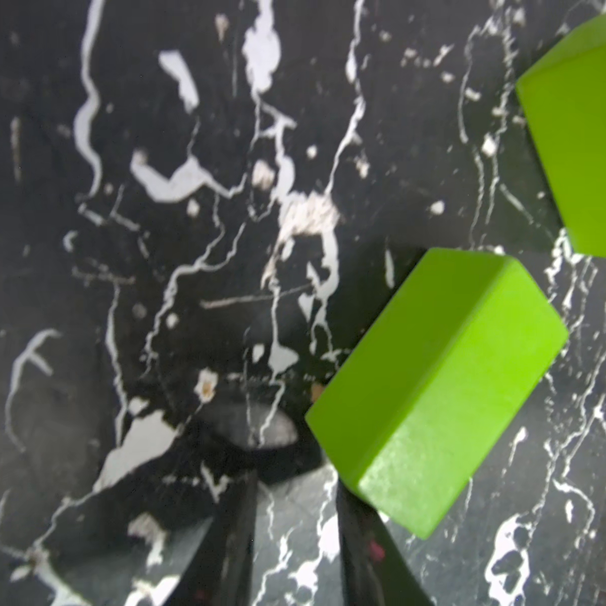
Tell me the gap between the fingertips and the green block at pixel (382, 432). (Unit: centimeters) No need to be exact. Don't use digits.
Four centimetres

